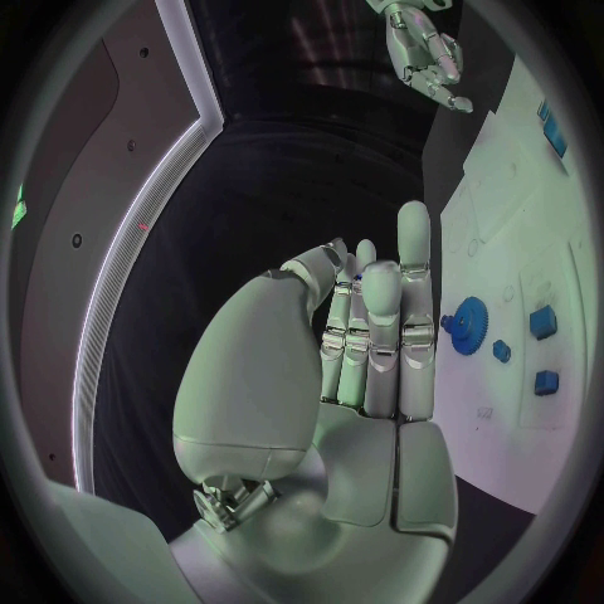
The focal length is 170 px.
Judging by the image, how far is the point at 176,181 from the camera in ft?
3.262

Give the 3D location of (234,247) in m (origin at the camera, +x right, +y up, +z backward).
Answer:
(-0.327, 0.204, -0.747)

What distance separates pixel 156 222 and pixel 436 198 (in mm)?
1595

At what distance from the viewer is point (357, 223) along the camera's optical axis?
2.260 feet

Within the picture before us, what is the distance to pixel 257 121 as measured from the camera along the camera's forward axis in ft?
3.584

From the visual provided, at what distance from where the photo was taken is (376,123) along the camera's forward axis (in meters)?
0.895

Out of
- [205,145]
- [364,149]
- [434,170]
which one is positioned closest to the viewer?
[434,170]

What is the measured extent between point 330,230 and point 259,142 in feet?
2.690

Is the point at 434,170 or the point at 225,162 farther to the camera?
the point at 225,162

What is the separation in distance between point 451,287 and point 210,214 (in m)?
1.063

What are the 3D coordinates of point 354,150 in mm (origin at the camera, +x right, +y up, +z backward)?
(297, 716, -832)

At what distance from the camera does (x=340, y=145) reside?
857 mm

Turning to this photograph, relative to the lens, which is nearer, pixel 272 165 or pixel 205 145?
pixel 272 165

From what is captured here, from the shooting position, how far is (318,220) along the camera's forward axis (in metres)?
0.718

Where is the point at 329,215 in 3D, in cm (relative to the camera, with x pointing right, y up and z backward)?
(11.1, 30.5, -71.8)

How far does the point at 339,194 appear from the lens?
746mm

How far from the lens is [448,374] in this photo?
17.8 cm

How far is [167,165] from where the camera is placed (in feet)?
2.955

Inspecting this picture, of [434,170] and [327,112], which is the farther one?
[327,112]

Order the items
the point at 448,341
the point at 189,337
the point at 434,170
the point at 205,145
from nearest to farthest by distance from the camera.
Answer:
1. the point at 448,341
2. the point at 434,170
3. the point at 189,337
4. the point at 205,145

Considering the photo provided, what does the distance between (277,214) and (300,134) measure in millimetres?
611

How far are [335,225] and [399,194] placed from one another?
14.94 inches

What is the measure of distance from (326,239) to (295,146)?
0.626 m
